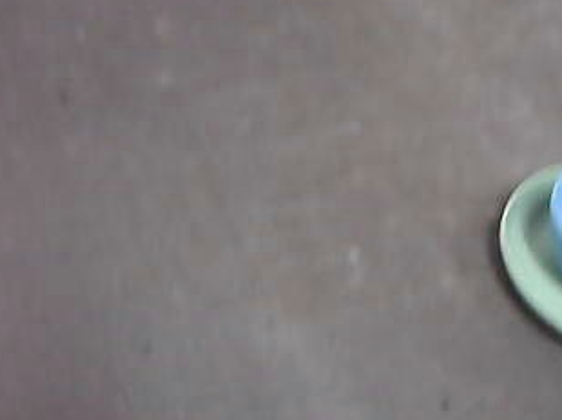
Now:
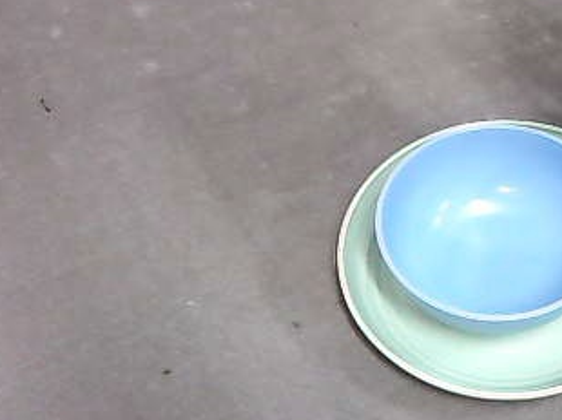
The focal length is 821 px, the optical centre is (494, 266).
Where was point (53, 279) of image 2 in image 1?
[51, 251]
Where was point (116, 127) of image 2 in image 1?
[127, 126]
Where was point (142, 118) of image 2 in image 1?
[151, 122]
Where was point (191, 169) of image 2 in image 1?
[191, 173]
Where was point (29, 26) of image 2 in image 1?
[58, 25]
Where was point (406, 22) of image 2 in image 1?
[403, 76]
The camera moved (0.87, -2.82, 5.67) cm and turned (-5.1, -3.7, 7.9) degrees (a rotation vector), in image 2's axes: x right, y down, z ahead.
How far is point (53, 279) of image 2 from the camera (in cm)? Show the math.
Same point in image 1: (51, 251)
Lens distortion: small
Corrected for the turn = (51, 251) rotated by (5.1, 3.7, -7.9) degrees = (113, 235)
Shift in x = 113 - 53 = 60 px
Pixels from centre = 113 - 494 = -381 px
Depth = (focal length * move right - pixels from centre * move ahead) / shift = (821 * 0.87 - (-381) * 5.67) / 60 = (714.27 - (-2160.27)) / 60 = 2874.54 / 60 = 47.9 cm
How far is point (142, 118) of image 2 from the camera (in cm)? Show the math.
Same point in image 1: (151, 122)
Lens distortion: small
Corrected for the turn = (151, 122) rotated by (5.1, 3.7, -7.9) degrees = (185, 95)
Shift in x = 185 - 142 = 43 px
Pixels from centre = 185 - 494 = -309 px
Depth = (focal length * move right - pixels from centre * move ahead) / shift = (821 * 0.87 - (-309) * 5.67) / 43 = (714.27 - (-1752.03)) / 43 = 2466.3 / 43 = 57.4 cm
